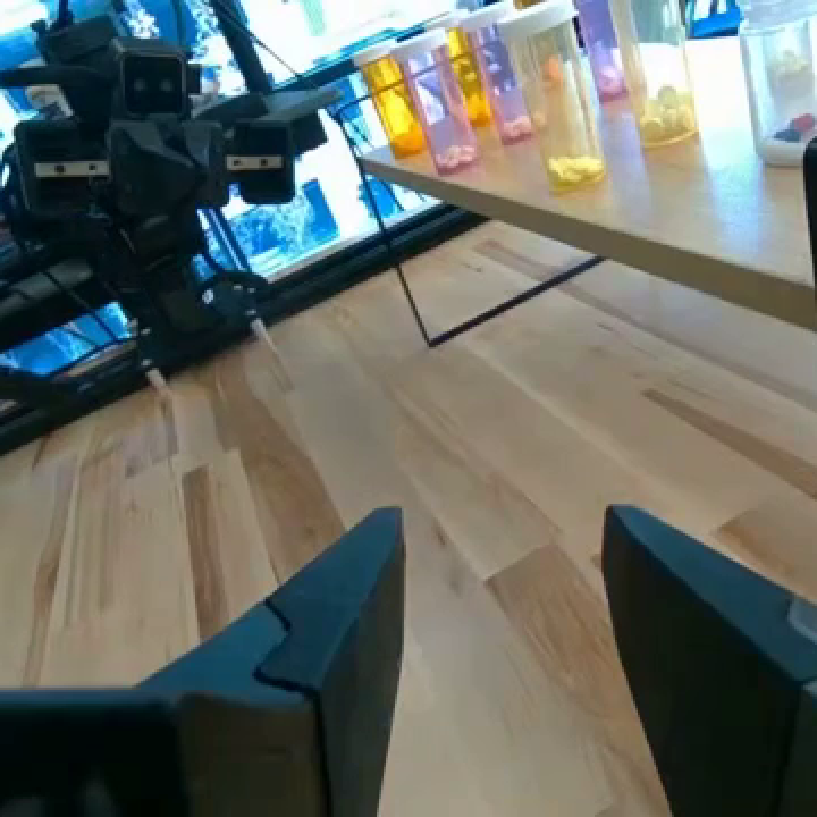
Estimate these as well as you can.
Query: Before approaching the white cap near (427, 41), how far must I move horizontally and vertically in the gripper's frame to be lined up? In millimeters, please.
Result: 21 mm left and 100 mm up
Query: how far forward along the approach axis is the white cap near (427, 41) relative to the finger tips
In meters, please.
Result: about 0.330 m
